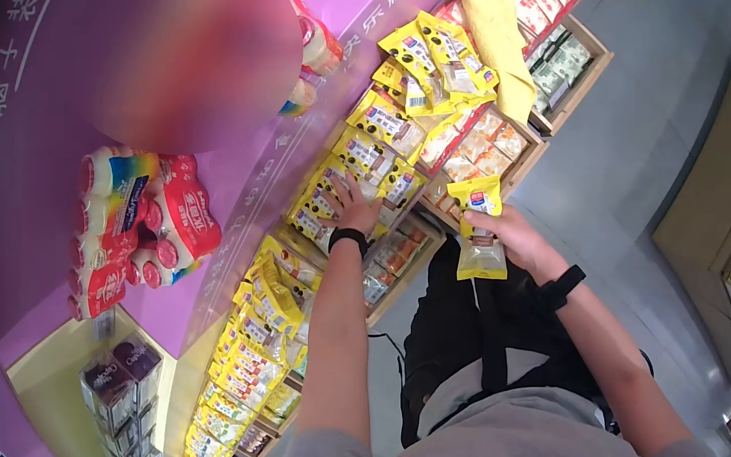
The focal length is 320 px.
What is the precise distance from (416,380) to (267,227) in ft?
1.22

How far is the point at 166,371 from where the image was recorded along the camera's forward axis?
18.48 inches

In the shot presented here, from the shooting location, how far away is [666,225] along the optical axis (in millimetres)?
957

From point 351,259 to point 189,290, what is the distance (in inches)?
9.69

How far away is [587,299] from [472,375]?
16.6 cm

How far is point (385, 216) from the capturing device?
1.989ft

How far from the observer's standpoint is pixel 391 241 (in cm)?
85.9

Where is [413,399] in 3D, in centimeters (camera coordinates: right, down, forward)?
(6.4, 24.7, 40.7)

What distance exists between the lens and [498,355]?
34.8cm

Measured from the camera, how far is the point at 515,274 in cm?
38.6

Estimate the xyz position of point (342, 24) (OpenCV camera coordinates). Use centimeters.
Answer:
(-3.0, -21.3, 28.2)

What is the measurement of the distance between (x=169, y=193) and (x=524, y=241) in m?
0.41

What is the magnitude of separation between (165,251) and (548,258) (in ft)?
1.40

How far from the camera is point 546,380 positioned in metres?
0.31

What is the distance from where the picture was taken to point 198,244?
0.32 metres

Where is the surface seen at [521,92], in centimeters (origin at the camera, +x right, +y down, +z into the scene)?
(24.0, -21.9, 42.4)

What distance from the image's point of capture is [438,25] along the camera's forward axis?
41.1 centimetres

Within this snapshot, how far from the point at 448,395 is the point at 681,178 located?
154.1 cm
